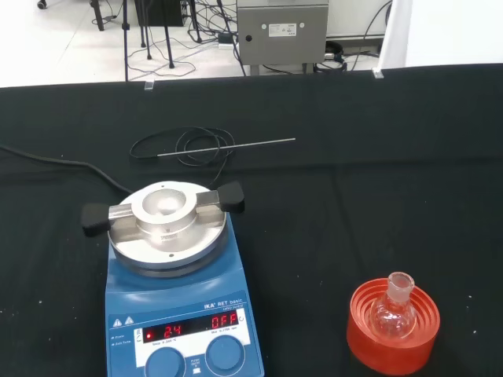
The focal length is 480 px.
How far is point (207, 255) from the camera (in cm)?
56.3
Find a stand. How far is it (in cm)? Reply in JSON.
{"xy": [390, 356], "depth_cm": 50.3}
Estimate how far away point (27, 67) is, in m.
2.810
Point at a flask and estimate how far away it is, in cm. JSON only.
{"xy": [393, 310], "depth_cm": 51.6}
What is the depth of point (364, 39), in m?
2.873
